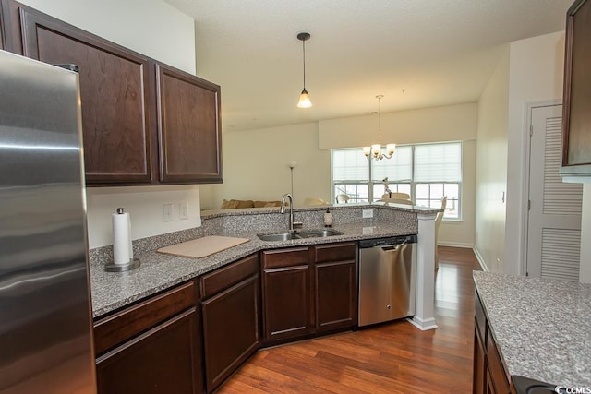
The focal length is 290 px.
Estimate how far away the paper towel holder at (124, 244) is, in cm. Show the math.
Endpoints: (122, 207), (122, 272)
Real span ≈ 36.1 cm
Span in pixels = 272 - 207 = 65 px
Distance = focal length * real span / span in pixels = 290 * 36.1 / 65 = 161.1 cm
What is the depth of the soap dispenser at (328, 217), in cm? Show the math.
Endpoints: (328, 207), (328, 227)
Real span ≈ 20.7 cm
Span in pixels = 227 - 207 = 20 px
Distance = focal length * real span / span in pixels = 290 * 20.7 / 20 = 300.1 cm
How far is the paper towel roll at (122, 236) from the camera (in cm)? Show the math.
Endpoints: (121, 207), (123, 265)
Real span ≈ 32.7 cm
Span in pixels = sqrt((123 - 121)^2 + (265 - 207)^2) = 58 px
Distance = focal length * real span / span in pixels = 290 * 32.7 / 58 = 163.5 cm
